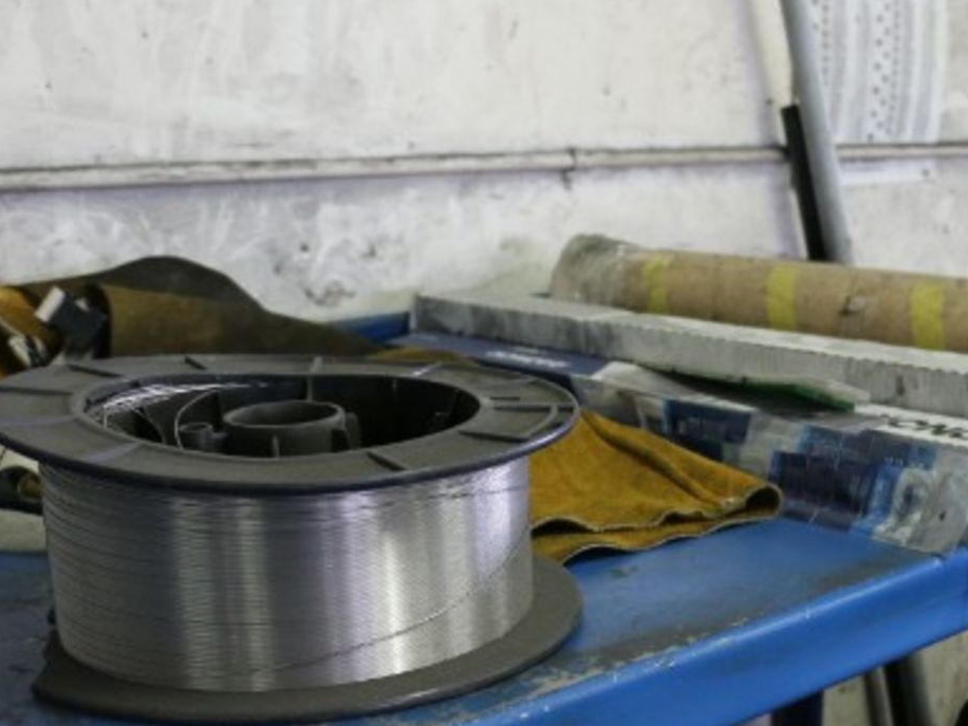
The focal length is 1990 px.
From the camera's point of view, is point (594,263) or the black plastic spool at pixel (290,460) farther away?
Point (594,263).
depth of the spool of welding wire at pixel (285,531)
No need to be exact. Don't use digits.
Nine hundred eighty-four millimetres.
From this vantage point, how far off is point (219,606)? No need to be exact. Don't use digits.
One thousand millimetres.
Work out how far point (718,425) is from the camera's viewpoint. No need to be exact. Don't use digits.
One thousand three hundred eighty-three millimetres.
Give an estimate of the distance between the black plastic spool at pixel (290,460) and the spool of welding wire at pixel (285,531). No need to be exact. Don't use digits.
Forty-two millimetres.
So how far away from us is point (761,134) in this picture? No need to be exact. Don't use digits.
Two thousand ninety-six millimetres.
